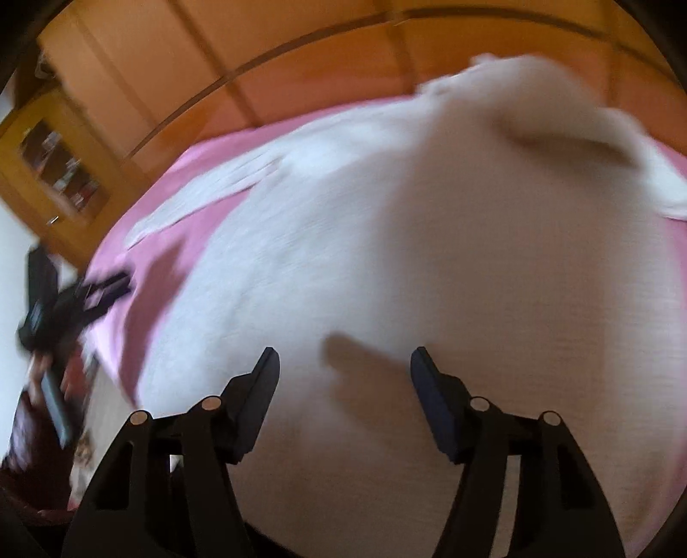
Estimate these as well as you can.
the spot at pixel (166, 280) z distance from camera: 0.25 meters
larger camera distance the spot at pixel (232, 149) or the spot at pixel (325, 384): the spot at pixel (232, 149)
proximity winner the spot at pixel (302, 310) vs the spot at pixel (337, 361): the spot at pixel (337, 361)
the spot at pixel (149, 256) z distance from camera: 0.31 meters
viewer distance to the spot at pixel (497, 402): 0.10 meters
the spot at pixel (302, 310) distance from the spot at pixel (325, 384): 0.05 meters
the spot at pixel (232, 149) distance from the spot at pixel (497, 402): 0.55 meters
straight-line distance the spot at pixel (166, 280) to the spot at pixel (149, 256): 0.10 meters
